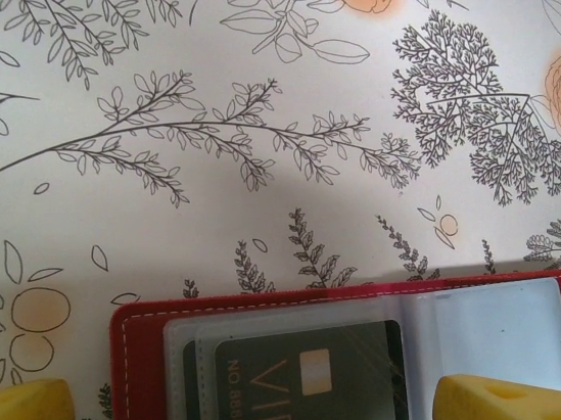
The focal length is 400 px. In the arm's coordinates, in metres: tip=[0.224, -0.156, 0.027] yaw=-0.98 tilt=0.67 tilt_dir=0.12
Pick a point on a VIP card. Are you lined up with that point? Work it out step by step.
VIP card: pixel (308, 409)
Where the gripper would land if lowered vertically: (264, 389)
Gap right in the image ≈ 0.012 m
Gap up in the image ≈ -0.006 m
Image right, in the arm's axes = (cos(yaw), sin(yaw)) = (cos(-0.98), sin(-0.98)) = (0.557, -0.830)
Image up, in the arm's axes = (-sin(yaw), cos(yaw)) = (0.830, 0.557)
Move = gap right × image right + gap up × image up = 0.012 × (0.557, -0.830) + (-0.006) × (0.830, 0.557) = (0.002, -0.013) m
New position = tip + move = (0.224, -0.156) + (0.002, -0.013) = (0.226, -0.169) m
Distance to move = √(0.002² + (-0.013)²) = 0.013 m
Lined up (within 0.02 m)? 0.013 < 0.02, so yes
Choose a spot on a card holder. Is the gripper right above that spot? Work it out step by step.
Card holder: pixel (139, 409)
Where the gripper would land if lowered vertically: (264, 389)
Gap right in the image ≈ -0.029 m
Gap up in the image ≈ -0.004 m
Image right, in the arm's axes = (cos(yaw), sin(yaw)) = (cos(-0.98), sin(-0.98)) = (0.557, -0.830)
Image up, in the arm's axes = (-sin(yaw), cos(yaw)) = (0.830, 0.557)
Move = gap right × image right + gap up × image up = -0.029 × (0.557, -0.830) + (-0.004) × (0.830, 0.557) = (-0.019, 0.022) m
New position = tip + move = (0.224, -0.156) + (-0.019, 0.022) = (0.205, -0.134) m
Distance to move = √((-0.019)² + 0.022²) = 0.029 m
Lined up (within 0.02 m)? 0.029 ≥ 0.02, so no
